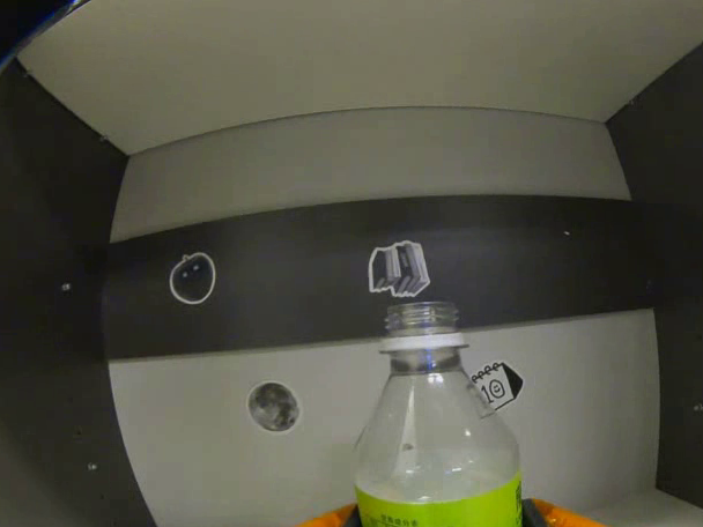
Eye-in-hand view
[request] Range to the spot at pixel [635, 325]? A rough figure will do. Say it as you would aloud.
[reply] two hundred forty-two millimetres
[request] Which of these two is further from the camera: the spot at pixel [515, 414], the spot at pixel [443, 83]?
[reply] the spot at pixel [443, 83]
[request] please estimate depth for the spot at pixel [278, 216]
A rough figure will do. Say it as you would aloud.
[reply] two hundred eighty-seven millimetres
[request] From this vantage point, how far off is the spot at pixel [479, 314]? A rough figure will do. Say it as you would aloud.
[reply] two hundred fifty-six millimetres
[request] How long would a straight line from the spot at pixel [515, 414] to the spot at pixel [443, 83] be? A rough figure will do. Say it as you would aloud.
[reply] three hundred eighteen millimetres
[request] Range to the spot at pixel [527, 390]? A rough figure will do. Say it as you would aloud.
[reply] two hundred forty millimetres
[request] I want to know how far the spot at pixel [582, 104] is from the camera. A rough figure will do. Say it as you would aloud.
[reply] two hundred eighty-two millimetres
